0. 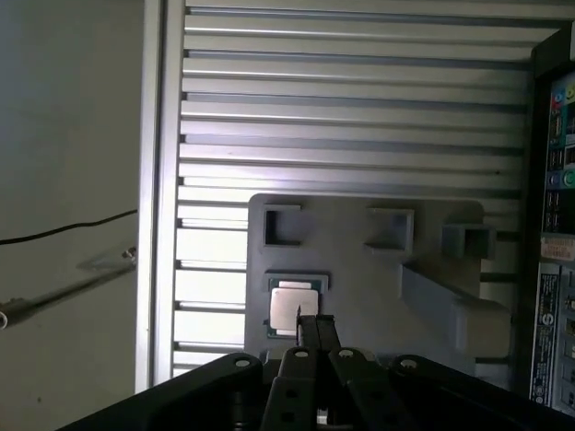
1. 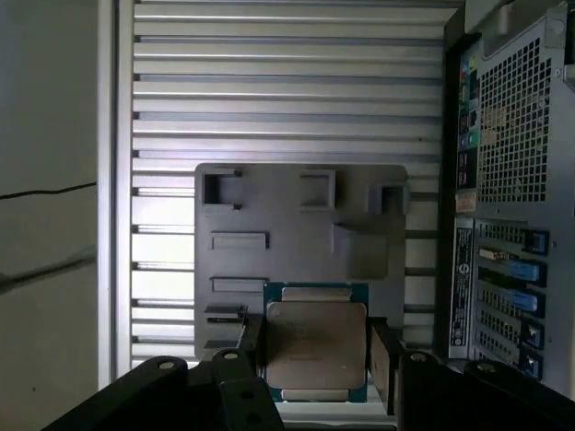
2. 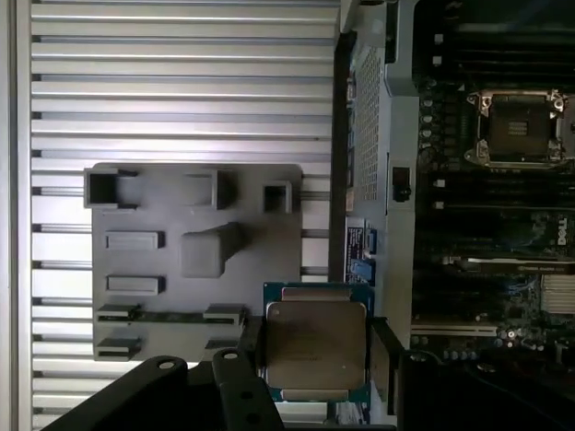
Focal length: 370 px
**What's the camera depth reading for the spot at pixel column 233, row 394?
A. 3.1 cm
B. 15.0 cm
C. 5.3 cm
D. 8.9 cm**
D.

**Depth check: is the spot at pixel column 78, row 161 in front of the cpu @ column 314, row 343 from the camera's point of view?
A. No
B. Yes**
A.

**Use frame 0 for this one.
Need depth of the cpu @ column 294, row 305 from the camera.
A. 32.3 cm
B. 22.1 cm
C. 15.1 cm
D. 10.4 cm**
A.

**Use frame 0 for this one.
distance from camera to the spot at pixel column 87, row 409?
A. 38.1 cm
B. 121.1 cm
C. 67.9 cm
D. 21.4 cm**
B.

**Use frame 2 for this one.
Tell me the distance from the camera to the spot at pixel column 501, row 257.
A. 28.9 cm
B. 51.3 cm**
A.

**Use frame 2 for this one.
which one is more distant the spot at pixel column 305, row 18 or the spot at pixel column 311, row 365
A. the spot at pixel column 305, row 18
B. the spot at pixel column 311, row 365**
A.

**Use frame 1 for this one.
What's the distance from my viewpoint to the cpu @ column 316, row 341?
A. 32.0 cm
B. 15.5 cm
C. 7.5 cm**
B.

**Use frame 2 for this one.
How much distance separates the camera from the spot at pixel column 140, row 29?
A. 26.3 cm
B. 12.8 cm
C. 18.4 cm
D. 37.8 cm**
D.

